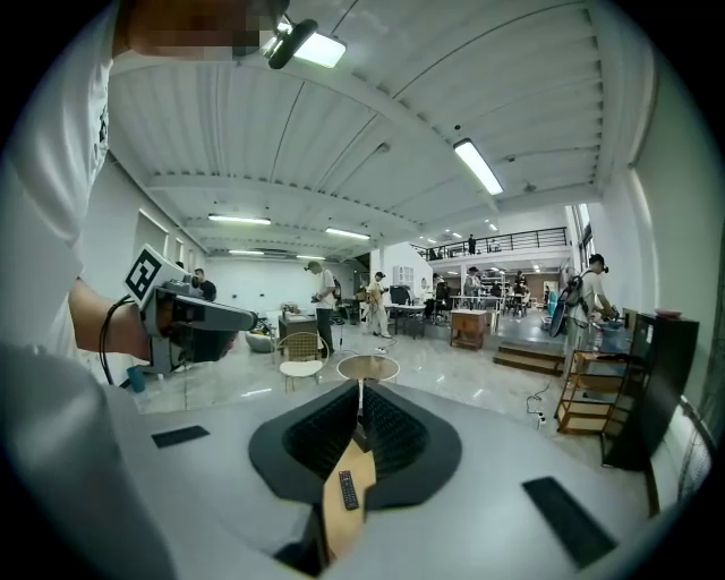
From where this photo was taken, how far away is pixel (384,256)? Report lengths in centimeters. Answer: roughly 539.5 cm
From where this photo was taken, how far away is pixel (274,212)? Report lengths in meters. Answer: roughly 3.278 m
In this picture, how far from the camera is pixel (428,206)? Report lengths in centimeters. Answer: roughly 329.3 cm
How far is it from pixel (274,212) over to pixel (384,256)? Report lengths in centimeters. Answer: roughly 344.7 cm
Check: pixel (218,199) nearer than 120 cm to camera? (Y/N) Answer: N
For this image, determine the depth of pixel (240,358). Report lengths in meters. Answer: roughly 2.523 m
